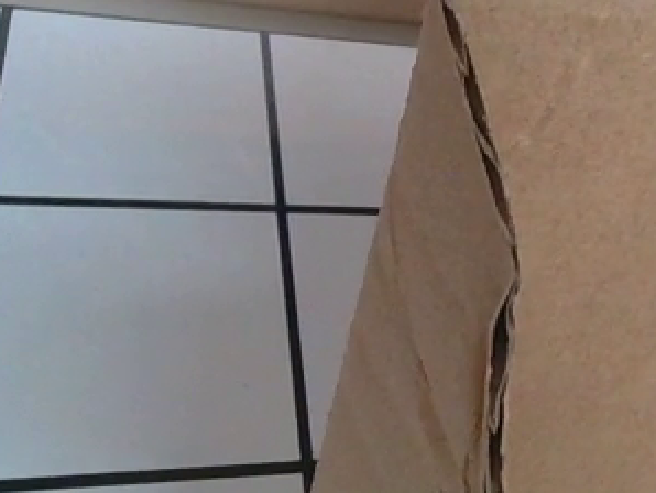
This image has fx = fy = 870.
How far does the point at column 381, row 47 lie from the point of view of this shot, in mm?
393 millimeters.

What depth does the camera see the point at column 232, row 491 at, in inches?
10.2 inches.

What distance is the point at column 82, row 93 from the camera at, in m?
0.343 meters.

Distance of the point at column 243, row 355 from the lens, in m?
0.286 meters.

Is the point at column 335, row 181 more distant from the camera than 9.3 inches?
Yes.

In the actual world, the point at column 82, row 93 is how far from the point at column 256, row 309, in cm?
11.3 centimeters.

